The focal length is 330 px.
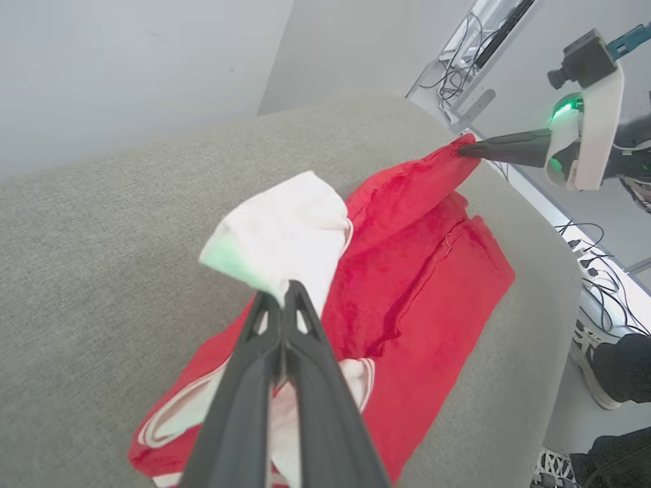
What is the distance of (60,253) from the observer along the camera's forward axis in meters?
0.23

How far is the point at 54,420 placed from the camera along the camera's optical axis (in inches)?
6.53

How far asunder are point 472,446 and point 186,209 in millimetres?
352

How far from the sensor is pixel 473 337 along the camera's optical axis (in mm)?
389

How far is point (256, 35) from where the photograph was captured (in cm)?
52.9

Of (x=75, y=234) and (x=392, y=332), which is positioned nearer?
(x=75, y=234)

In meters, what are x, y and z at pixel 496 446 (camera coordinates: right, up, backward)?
(0.168, -0.201, -0.331)

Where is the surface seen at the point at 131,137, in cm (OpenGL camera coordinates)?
(-29.4, 16.2, -47.9)

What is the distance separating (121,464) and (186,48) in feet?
1.63

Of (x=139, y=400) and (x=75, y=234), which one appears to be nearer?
(x=139, y=400)

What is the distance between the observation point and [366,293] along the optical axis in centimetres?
34.2

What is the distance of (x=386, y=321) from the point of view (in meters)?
0.33

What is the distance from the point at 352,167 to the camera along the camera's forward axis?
0.47 metres

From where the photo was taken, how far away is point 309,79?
770mm

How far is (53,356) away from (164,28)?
41.4 centimetres

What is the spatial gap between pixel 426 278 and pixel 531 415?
0.644ft
